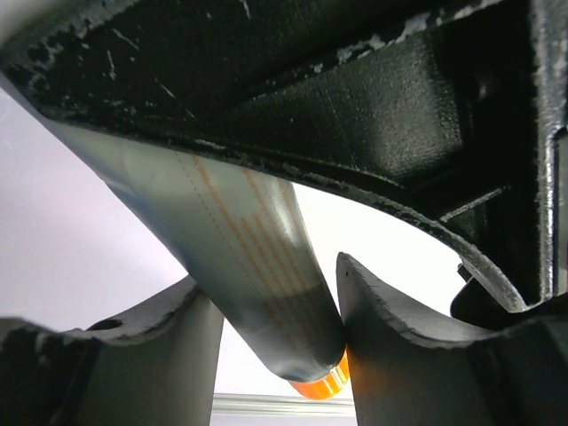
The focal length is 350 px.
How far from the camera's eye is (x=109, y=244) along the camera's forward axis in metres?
0.612

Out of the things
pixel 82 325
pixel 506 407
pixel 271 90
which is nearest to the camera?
pixel 506 407

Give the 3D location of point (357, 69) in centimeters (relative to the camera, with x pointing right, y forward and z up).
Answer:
(1.2, 6.0, 2.6)

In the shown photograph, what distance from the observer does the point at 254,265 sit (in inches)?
3.38

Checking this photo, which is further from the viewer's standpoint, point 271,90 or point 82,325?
point 82,325

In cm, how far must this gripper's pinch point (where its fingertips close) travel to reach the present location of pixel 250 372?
68.3

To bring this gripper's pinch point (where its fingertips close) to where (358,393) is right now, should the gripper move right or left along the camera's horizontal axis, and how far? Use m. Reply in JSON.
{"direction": "right", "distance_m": 0.023}

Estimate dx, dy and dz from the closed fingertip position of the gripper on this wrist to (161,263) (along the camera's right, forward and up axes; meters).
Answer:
(-0.232, 0.497, -0.067)

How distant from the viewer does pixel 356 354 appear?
0.105m

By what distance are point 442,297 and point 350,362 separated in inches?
26.90

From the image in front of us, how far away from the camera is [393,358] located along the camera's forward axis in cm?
7.0

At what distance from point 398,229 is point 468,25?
601mm

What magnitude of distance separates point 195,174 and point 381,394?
64mm

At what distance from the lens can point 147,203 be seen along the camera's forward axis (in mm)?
74

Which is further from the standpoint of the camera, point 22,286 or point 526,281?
point 22,286

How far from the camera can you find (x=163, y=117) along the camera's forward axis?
61mm

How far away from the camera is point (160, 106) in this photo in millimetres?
60

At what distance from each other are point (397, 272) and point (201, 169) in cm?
65.2

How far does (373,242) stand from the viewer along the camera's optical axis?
2.080 feet

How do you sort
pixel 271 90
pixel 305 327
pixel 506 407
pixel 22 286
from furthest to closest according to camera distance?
1. pixel 22 286
2. pixel 305 327
3. pixel 271 90
4. pixel 506 407

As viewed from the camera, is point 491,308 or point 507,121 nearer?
point 507,121

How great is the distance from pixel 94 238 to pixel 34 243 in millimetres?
97

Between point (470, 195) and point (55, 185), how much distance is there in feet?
2.091

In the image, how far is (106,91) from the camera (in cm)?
5.8

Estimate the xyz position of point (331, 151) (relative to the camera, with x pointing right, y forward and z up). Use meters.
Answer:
(0.009, 0.069, 0.013)

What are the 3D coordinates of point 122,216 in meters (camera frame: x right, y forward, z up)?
(-0.284, 0.598, 0.000)

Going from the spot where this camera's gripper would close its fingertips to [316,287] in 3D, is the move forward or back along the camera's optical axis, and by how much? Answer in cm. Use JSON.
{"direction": "back", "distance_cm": 5.0}
